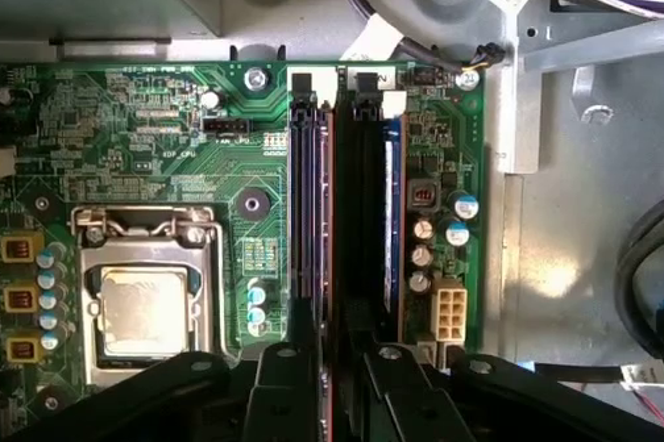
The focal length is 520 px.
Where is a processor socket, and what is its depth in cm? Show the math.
Pixel: (152, 304)
Edge pixels: (82, 298), (221, 285)
Apparent span = √((221 − 82)² + (298 − 285)²) = 140 px
Real span ≈ 4.9 cm
Distance = focal length × real span ÷ apparent span = 520 × 4.9 ÷ 140 = 18.2 cm
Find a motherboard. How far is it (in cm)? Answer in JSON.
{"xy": [79, 224], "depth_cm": 18.1}
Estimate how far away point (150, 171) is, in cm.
18.2
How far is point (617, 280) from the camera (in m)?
0.194
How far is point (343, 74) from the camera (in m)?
0.167
